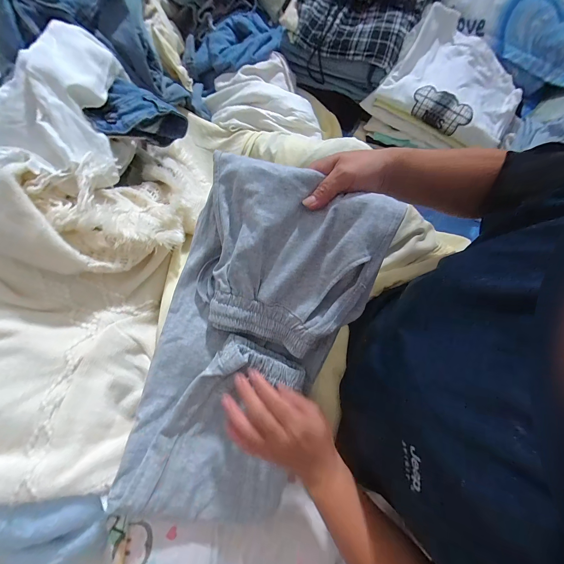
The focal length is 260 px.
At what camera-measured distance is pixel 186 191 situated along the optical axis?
47.5 centimetres

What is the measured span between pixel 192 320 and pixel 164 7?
0.672m

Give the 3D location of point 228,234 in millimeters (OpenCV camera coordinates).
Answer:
(-67, -60, 331)

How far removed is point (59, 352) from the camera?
32.9cm

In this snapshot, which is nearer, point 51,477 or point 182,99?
point 51,477

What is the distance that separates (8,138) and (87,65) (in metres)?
0.139

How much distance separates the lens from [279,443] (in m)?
0.284

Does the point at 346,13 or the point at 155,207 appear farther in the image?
the point at 346,13

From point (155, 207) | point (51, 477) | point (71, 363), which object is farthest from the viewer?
point (155, 207)

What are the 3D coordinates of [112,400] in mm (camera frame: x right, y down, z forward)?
(-219, 154, 338)

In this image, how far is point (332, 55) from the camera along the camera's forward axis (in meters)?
0.553

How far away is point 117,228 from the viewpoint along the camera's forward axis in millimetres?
362

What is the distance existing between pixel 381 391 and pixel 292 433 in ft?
0.492

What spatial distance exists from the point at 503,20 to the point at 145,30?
87.2 cm

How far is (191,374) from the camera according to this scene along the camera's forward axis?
0.340 meters

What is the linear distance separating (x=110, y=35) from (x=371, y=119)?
50.9 cm

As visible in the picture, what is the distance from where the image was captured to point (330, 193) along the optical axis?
0.298m

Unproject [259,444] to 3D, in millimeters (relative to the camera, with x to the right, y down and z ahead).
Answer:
(-24, 178, 286)

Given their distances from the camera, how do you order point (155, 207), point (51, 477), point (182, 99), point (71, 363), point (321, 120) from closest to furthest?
point (51, 477) → point (71, 363) → point (155, 207) → point (182, 99) → point (321, 120)

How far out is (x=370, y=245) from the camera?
291 mm

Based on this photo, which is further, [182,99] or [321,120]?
[321,120]

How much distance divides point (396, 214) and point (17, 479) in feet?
1.603

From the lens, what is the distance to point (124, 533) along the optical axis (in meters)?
0.294
